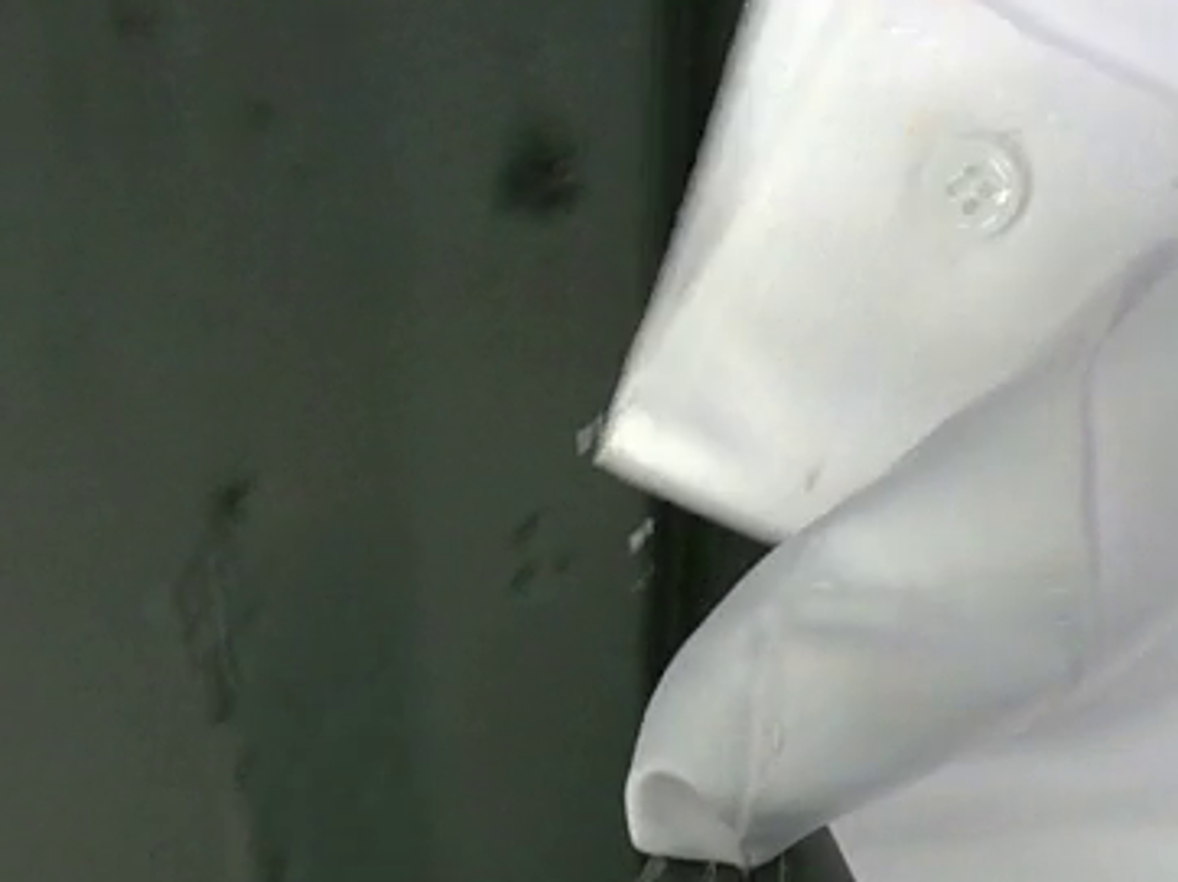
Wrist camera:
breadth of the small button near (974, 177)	0.5 in
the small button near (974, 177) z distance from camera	5.7 in
